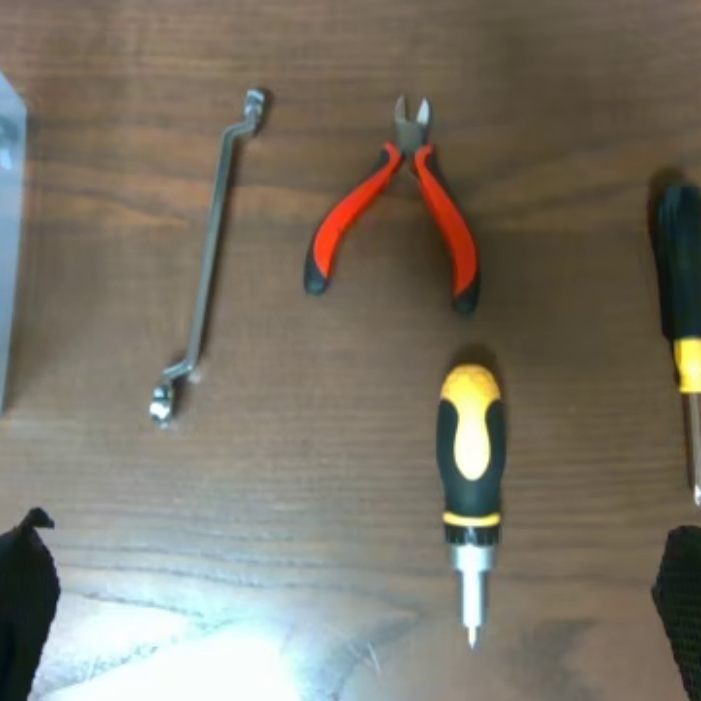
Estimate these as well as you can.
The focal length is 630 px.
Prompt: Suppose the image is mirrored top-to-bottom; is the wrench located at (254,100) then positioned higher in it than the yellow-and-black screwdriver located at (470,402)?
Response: No

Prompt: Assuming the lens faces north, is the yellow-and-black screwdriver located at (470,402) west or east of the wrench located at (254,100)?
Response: East

